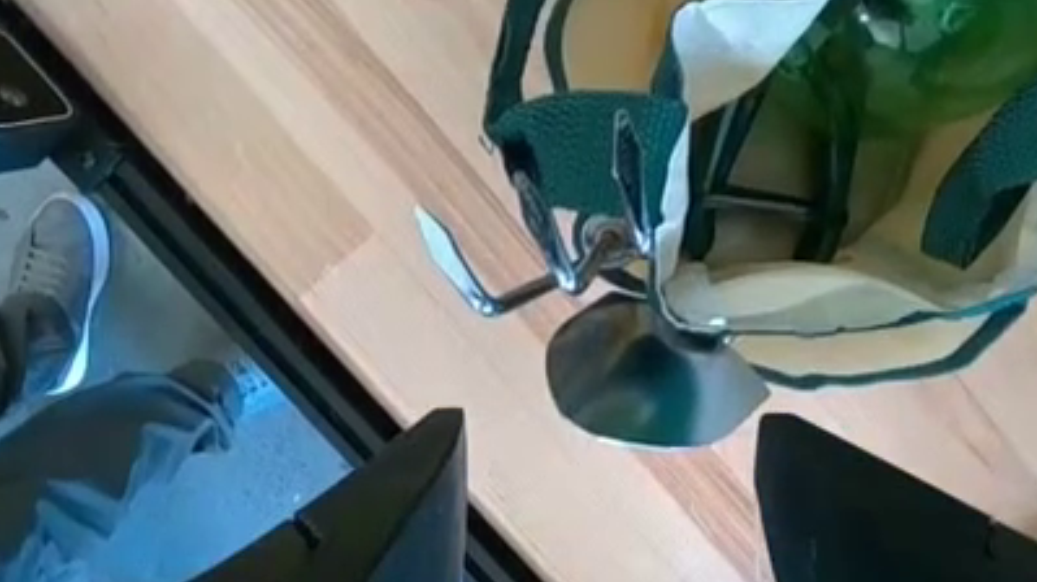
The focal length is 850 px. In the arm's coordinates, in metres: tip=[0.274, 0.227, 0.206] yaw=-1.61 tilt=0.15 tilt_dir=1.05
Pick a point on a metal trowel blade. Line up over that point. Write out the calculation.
Metal trowel blade: pixel (653, 375)
Spot straight below the gripper: (639, 299)
Gap right in the picture ~ 0.004 m
Gap up in the picture ~ -0.014 m
Picture right, in the arm's axes = (cos(yaw), sin(yaw)) = (cos(-1.61), sin(-1.61)) = (-0.039, -0.999)
Picture up, in the arm's axes = (-sin(yaw), cos(yaw)) = (0.999, -0.039)
Move = gap right * picture right + gap up * picture up = 0.004 * (-0.039, -0.999) + (-0.014) * (0.999, -0.039) = (-0.014, -0.003) m
New position = tip + move = (0.274, 0.227) + (-0.014, -0.003) = (0.260, 0.224) m
Length of the move = sqrt((-0.014)**2 + (-0.003)**2) = 0.014 m
Lined up before moving (within 0.02 m)? 0.014 < 0.02, so yes
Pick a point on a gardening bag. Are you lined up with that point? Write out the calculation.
Gardening bag: pixel (832, 326)
Spot straight below the gripper: (639, 299)
Gap right in the picture ~ 0.042 m
Gap up in the picture ~ -0.008 m
Picture right, in the arm's axes = (cos(yaw), sin(yaw)) = (cos(-1.61), sin(-1.61)) = (-0.039, -0.999)
Picture up, in the arm's axes = (-sin(yaw), cos(yaw)) = (0.999, -0.039)
Move = gap right * picture right + gap up * picture up = 0.042 * (-0.039, -0.999) + (-0.008) * (0.999, -0.039) = (-0.010, -0.042) m
New position = tip + move = (0.274, 0.227) + (-0.010, -0.042) = (0.264, 0.185) m
Length of the move = sqrt((-0.010)**2 + (-0.042)**2) = 0.043 m
Lined up (within 0.02 m)? 0.043 >= 0.02, so no
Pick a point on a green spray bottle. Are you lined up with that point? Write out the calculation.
Green spray bottle: pixel (936, 1)
Spot straight below the gripper: (639, 299)
Gap right in the picture ~ 0.069 m
Gap up in the picture ~ 0.063 m
Picture right, in the arm's axes = (cos(yaw), sin(yaw)) = (cos(-1.61), sin(-1.61)) = (-0.039, -0.999)
Picture up, in the arm's axes = (-sin(yaw), cos(yaw)) = (0.999, -0.039)
Move = gap right * picture right + gap up * picture up = 0.069 * (-0.039, -0.999) + 0.063 * (0.999, -0.039) = (0.060, -0.071) m
New position = tip + move = (0.274, 0.227) + (0.060, -0.071) = (0.334, 0.156) m
Length of the move = sqrt(0.060**2 + (-0.071)**2) = 0.093 m
Lined up (within 0.02 m)? 0.093 >= 0.02, so no
